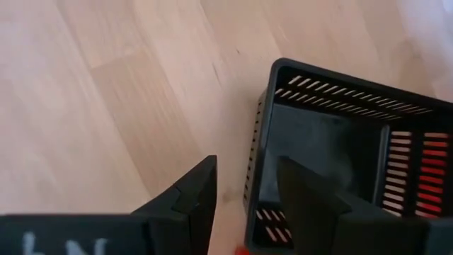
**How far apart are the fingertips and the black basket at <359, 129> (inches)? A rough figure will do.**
6

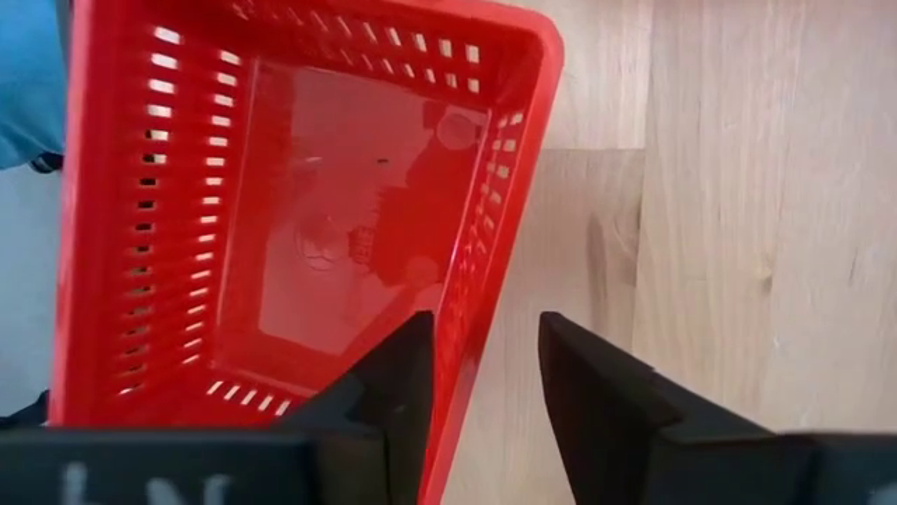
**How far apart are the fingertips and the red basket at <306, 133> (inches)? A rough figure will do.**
4

